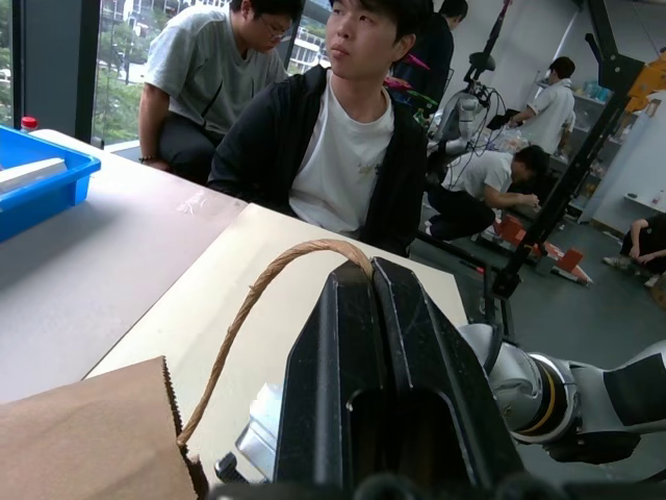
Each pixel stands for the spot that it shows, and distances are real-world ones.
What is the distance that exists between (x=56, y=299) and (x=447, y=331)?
0.435m

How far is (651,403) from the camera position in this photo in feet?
0.974

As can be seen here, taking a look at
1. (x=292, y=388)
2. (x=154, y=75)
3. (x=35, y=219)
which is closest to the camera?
(x=292, y=388)

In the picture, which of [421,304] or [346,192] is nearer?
[421,304]

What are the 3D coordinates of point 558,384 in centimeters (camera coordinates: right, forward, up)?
(17.6, 31.1, -10.3)

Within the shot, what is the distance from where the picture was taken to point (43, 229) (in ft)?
1.586

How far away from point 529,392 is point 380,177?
0.749 meters

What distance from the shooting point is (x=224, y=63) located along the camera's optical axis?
1.368 meters

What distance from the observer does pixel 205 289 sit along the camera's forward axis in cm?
48.7

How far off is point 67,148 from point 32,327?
310 mm

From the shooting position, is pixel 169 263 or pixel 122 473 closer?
pixel 122 473

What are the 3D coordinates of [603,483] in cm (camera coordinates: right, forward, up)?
(3.6, 5.2, -3.0)

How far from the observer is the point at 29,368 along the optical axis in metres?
0.326

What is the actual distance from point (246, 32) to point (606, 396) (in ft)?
4.499

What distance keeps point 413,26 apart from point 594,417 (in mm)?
731

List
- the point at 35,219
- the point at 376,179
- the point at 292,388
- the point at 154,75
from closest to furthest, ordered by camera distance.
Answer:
the point at 292,388 → the point at 35,219 → the point at 376,179 → the point at 154,75

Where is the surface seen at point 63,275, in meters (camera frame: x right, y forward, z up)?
(-0.278, 0.430, -0.026)

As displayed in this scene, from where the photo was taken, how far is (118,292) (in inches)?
17.10

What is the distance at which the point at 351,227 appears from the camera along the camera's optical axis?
104.4cm

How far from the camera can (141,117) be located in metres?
1.306

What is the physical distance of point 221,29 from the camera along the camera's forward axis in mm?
1308

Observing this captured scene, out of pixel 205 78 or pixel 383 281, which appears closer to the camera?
pixel 383 281
